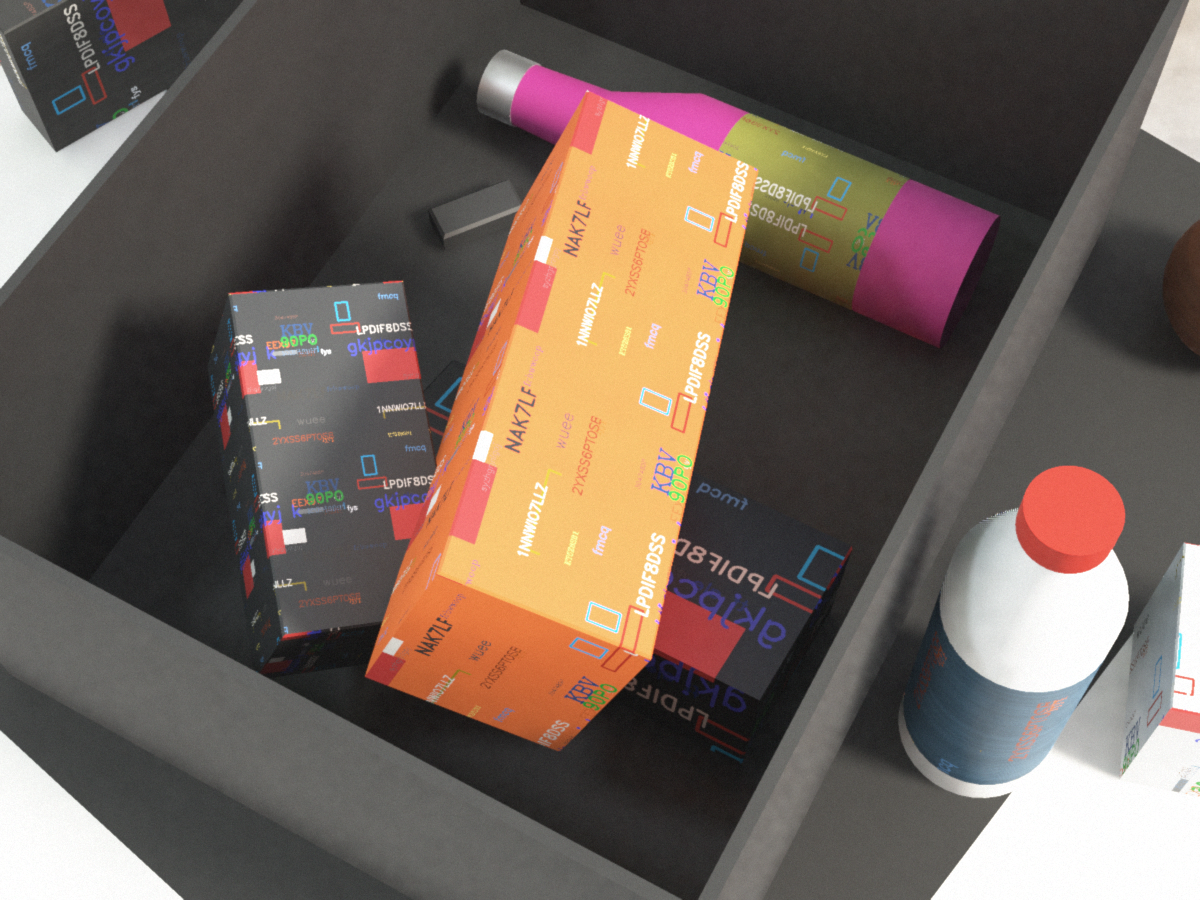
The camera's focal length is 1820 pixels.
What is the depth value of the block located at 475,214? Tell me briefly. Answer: I'd say 80.4 cm.
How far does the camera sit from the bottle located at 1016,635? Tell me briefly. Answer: Roughly 57.0 cm from the viewpoint.
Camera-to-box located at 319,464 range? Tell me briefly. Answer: It's 60.5 cm away.
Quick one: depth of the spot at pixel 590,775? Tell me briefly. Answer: Somewhere near 69.0 cm.
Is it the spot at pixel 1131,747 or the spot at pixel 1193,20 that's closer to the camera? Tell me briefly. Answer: The spot at pixel 1131,747 is closer.
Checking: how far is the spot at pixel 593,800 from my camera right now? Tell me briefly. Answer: Its depth is about 68.5 cm.
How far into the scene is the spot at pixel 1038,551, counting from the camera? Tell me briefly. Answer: Approximately 54.2 cm.
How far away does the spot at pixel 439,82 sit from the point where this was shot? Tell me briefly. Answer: Depth: 83.3 cm.
